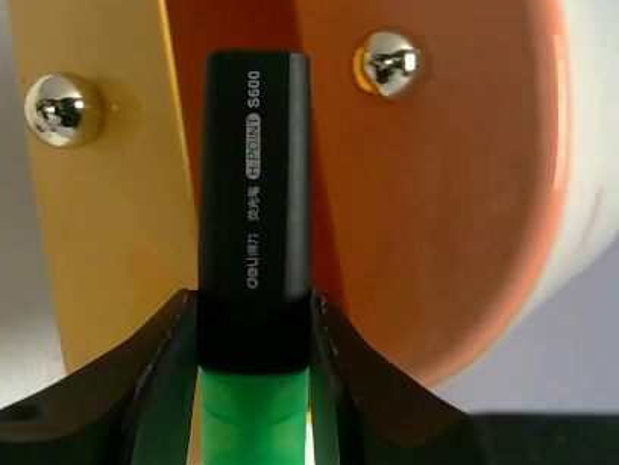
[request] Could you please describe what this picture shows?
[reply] A dark gripper holds a black and green highlighter in front of yellow and orange-brown surfaces with round metallic knobs.
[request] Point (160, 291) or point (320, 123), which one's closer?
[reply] point (160, 291)
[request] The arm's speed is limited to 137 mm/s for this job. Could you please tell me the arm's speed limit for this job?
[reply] 137 mm/s
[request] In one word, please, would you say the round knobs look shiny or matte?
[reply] Shiny
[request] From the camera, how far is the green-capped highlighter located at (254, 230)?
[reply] 136mm
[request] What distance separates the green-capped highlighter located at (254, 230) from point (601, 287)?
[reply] 418mm
